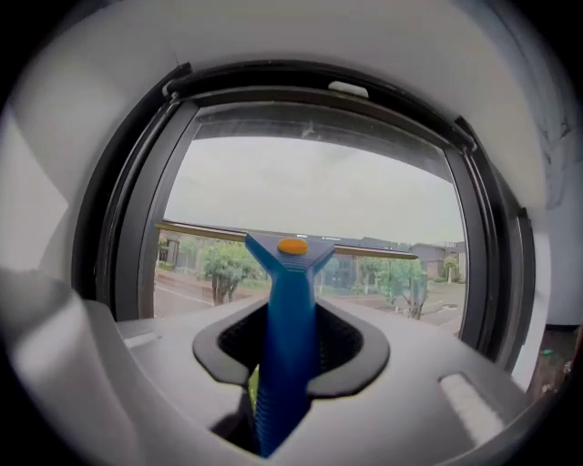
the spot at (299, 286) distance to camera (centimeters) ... 8
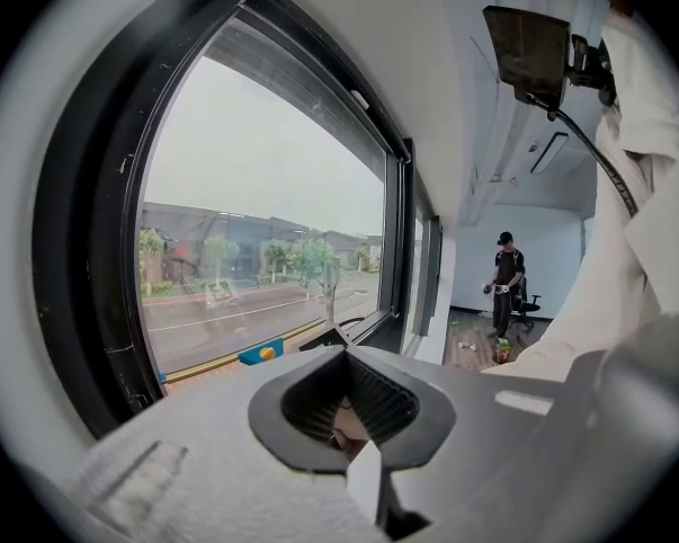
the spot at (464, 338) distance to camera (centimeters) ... 217
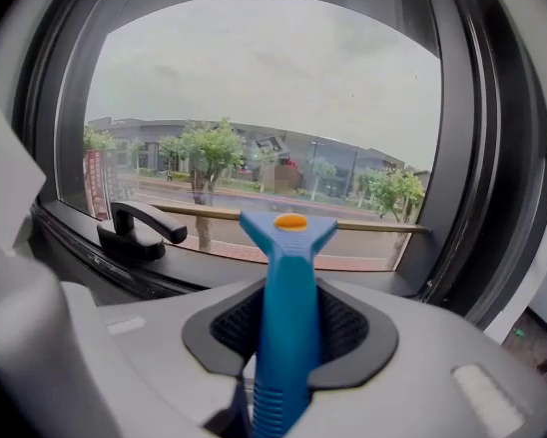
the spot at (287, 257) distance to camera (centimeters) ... 9
